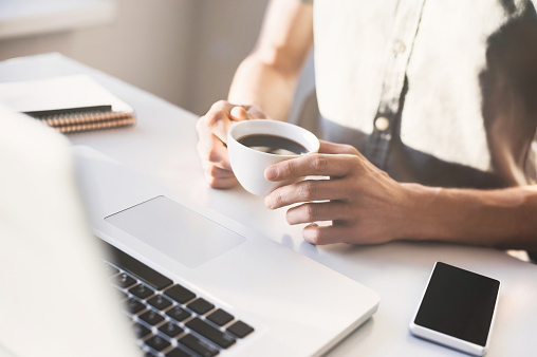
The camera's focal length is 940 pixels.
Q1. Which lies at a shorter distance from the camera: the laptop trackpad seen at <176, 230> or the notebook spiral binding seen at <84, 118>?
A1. The laptop trackpad.

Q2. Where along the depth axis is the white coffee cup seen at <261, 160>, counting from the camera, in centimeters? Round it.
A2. About 86 cm.

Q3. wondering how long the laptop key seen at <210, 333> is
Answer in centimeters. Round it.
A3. About 4 cm.

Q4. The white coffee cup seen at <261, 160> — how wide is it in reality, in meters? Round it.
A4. About 0.08 m.

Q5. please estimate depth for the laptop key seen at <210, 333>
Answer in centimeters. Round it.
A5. About 74 cm.

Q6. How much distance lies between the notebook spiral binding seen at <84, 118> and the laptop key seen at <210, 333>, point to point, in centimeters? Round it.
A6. About 41 cm.

